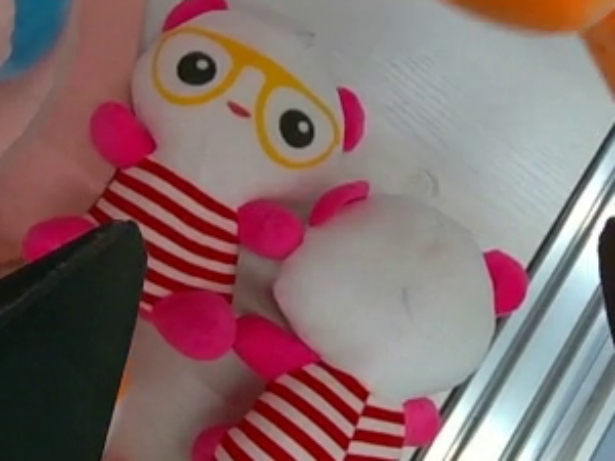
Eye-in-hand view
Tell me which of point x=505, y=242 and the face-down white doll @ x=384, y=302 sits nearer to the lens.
face-down white doll @ x=384, y=302

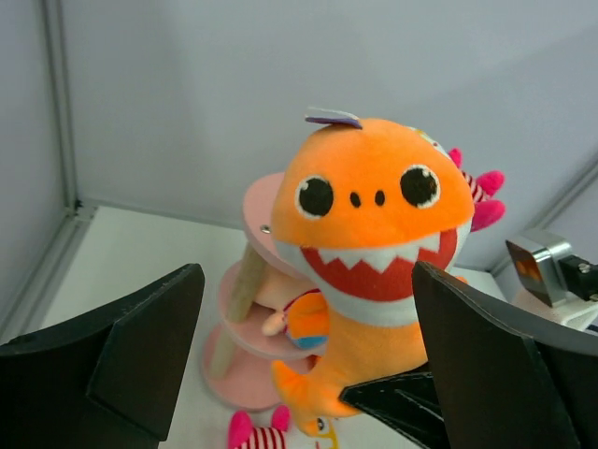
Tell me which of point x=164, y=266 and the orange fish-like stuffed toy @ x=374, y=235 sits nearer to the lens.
orange fish-like stuffed toy @ x=374, y=235

